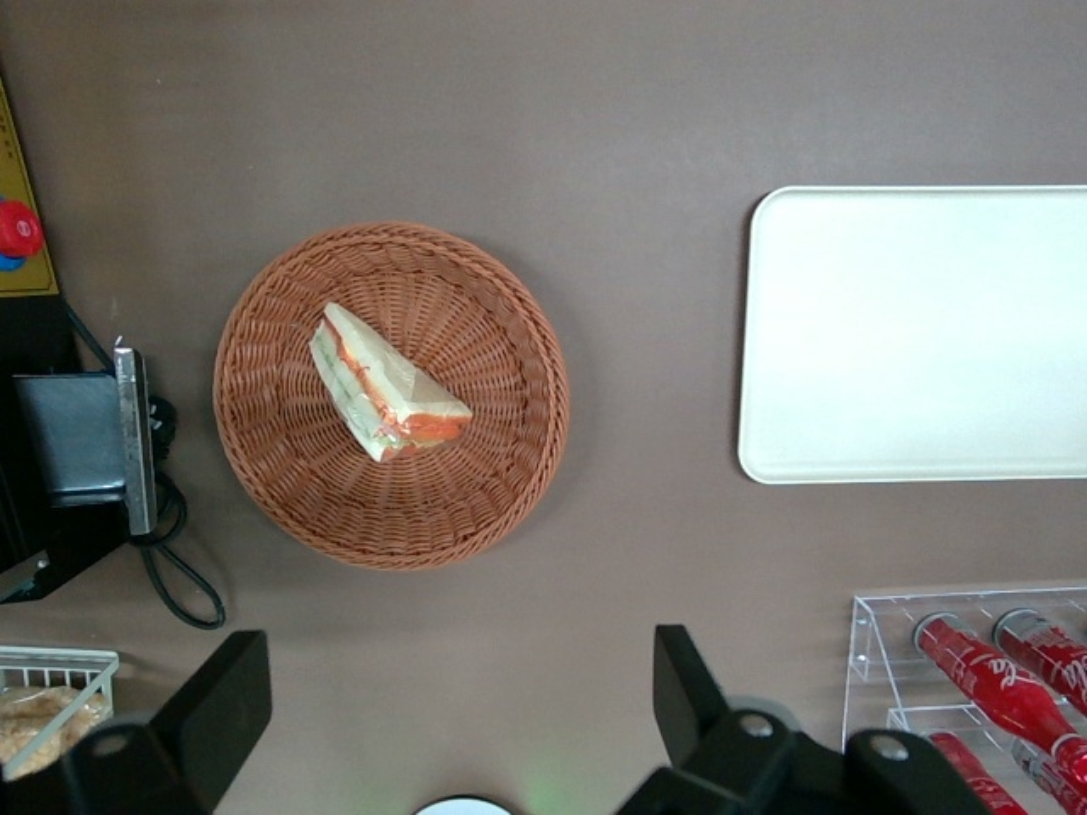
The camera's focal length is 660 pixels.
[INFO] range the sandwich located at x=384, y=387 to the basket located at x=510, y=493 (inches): 6.2
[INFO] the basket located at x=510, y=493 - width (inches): 11.4
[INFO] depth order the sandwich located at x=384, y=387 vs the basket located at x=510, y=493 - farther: basket
